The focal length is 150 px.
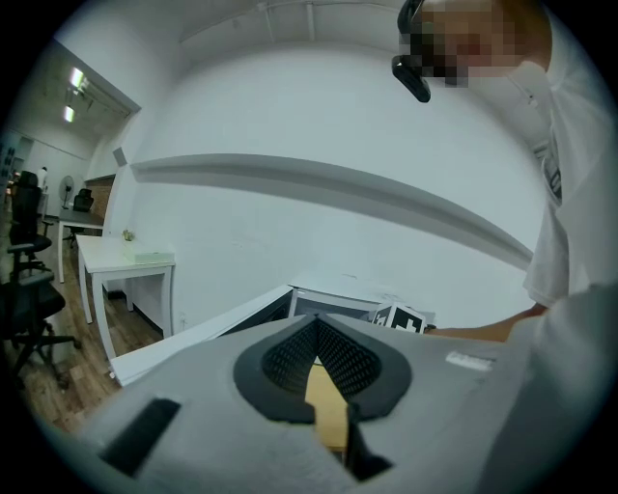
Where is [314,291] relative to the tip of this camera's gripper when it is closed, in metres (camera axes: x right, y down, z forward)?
(0.000, 0.070, 0.264)

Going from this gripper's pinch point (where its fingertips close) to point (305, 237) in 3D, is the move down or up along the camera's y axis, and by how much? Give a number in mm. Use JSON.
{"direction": "up", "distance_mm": 93}

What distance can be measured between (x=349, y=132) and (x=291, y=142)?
0.939ft

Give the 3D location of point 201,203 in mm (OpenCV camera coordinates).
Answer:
(-742, -286, 830)

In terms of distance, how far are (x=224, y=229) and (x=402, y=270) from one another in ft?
3.47

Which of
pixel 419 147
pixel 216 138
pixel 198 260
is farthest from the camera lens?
pixel 198 260

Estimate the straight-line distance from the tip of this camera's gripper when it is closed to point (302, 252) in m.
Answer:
0.66

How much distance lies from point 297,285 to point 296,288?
0.02 m

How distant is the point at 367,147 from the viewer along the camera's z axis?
58.5 cm

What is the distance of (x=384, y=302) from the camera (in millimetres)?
370

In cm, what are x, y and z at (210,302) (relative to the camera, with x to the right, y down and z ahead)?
(-66.0, 37.8, 81.5)

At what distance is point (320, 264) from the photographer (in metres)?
0.76

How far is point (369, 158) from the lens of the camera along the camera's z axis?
584mm

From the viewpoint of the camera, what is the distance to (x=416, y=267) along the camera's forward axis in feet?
2.33

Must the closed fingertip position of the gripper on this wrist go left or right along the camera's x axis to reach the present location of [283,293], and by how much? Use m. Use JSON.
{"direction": "left", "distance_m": 0.070}

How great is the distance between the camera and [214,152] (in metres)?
0.66

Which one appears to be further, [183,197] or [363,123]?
[183,197]

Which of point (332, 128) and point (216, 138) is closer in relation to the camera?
point (332, 128)

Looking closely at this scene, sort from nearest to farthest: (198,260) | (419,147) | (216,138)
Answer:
(419,147), (216,138), (198,260)

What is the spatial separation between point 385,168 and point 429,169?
0.25m

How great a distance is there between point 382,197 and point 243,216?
793 mm

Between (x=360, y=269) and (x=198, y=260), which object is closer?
(x=360, y=269)

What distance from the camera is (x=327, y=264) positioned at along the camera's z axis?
0.76m

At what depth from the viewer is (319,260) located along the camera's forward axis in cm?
76.2

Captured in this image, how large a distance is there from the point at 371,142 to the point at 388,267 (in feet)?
2.12

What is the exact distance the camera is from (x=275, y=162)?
68.8 cm

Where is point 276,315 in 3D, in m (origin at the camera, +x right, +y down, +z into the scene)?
(-0.078, 0.160, 0.305)
